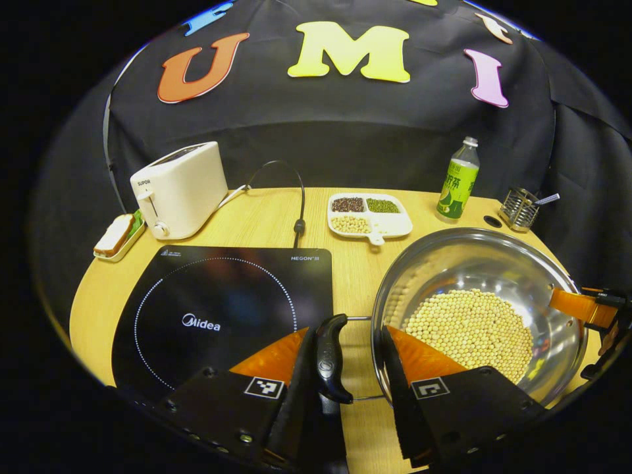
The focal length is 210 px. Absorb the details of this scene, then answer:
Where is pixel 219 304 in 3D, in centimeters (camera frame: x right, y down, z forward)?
(-10.0, 7.5, 18.7)

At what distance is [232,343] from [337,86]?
62.7cm

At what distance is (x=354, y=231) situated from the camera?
0.33 meters

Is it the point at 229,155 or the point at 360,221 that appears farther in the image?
the point at 229,155

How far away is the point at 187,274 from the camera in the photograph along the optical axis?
22.0 cm

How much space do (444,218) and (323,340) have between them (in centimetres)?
37.1

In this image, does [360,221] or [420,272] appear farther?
[360,221]

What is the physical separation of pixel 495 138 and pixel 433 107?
25.3 centimetres

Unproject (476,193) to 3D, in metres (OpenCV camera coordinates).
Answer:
(0.500, -0.163, 0.513)

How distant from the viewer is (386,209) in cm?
38.4

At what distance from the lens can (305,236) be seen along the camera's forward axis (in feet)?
1.14

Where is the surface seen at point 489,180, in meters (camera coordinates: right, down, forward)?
(0.547, -0.216, 0.485)

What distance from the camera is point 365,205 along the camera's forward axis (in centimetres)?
39.1

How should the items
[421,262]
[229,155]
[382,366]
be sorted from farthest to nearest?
[229,155] > [421,262] > [382,366]

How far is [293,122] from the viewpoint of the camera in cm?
49.0

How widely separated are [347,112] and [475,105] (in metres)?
0.40

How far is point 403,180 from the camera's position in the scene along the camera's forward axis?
53.8cm

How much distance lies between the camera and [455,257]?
197 millimetres

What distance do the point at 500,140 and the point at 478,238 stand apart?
1.937 ft

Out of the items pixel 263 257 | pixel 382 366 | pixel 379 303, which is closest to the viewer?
pixel 382 366

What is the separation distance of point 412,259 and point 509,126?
0.73 metres

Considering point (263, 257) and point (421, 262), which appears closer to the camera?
point (421, 262)

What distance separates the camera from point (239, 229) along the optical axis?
1.224ft
